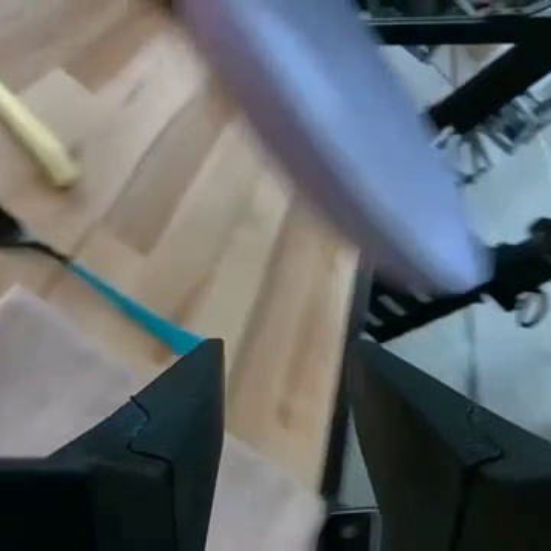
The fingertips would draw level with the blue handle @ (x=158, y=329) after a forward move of 19.3 centimetres.
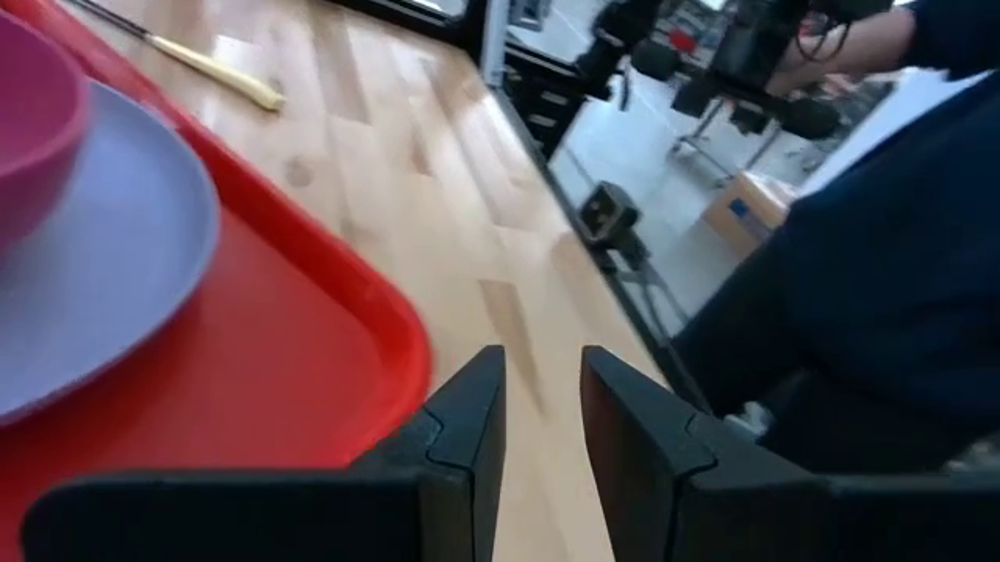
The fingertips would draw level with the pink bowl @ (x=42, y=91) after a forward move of 13.3 centimetres.
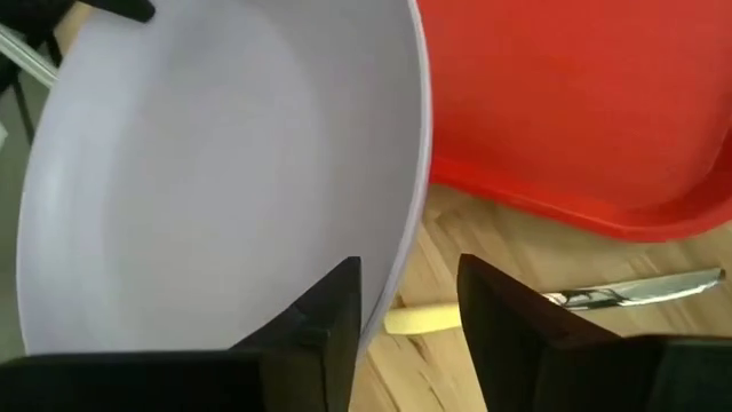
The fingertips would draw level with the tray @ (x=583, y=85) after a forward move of 16.9 centimetres.
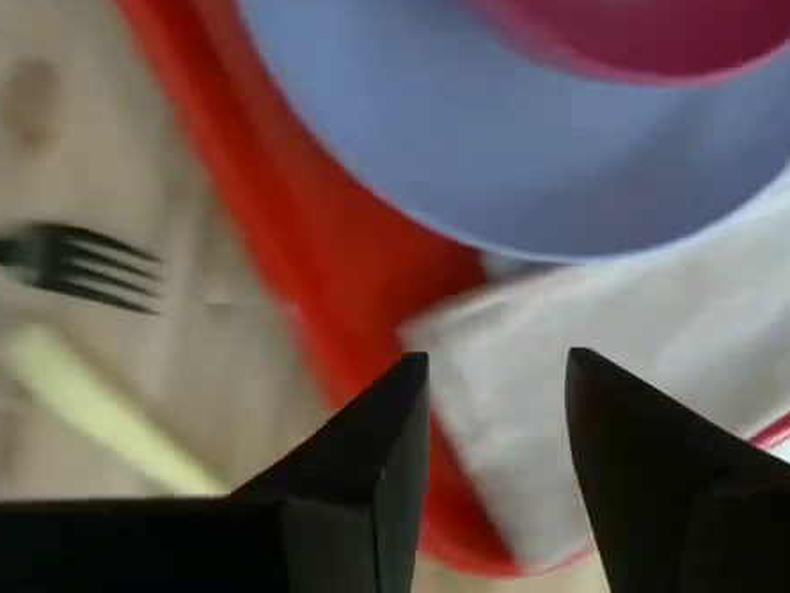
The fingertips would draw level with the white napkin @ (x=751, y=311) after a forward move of 14.9 centimetres.
